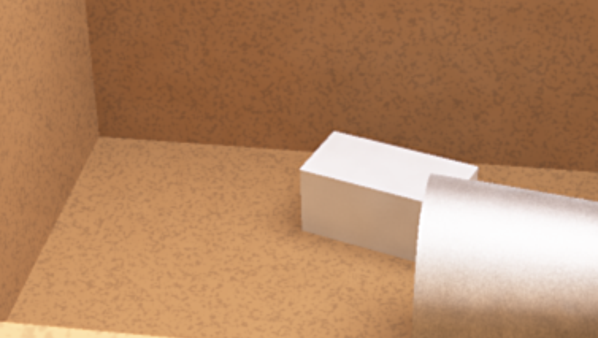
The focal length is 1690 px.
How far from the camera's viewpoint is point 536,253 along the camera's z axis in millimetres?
496

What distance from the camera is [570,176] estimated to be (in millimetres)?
631

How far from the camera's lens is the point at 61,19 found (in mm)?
603

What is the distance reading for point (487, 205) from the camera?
50.6 centimetres

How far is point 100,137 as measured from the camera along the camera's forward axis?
66.3 centimetres

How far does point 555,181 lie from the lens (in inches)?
24.76

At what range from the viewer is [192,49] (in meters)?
0.63

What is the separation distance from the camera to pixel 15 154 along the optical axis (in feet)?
1.85
